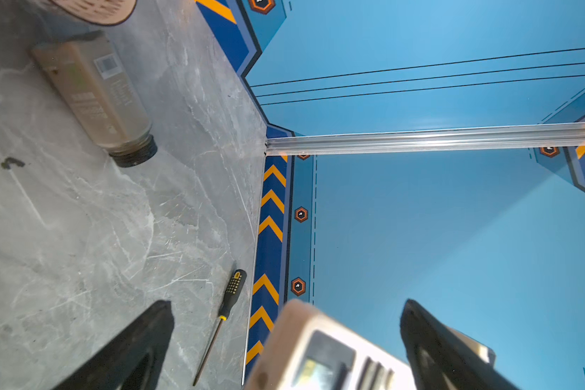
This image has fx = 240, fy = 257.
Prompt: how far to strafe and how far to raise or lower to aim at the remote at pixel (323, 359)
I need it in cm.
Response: right 1.5 cm, down 1.2 cm

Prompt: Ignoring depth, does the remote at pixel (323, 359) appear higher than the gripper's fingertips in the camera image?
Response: no

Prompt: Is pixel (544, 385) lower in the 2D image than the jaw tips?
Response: yes

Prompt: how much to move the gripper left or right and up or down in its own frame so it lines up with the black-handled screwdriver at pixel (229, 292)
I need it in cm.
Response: left 11.1 cm, down 31.6 cm

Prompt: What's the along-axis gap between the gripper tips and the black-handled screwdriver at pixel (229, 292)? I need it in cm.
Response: about 26.9 cm

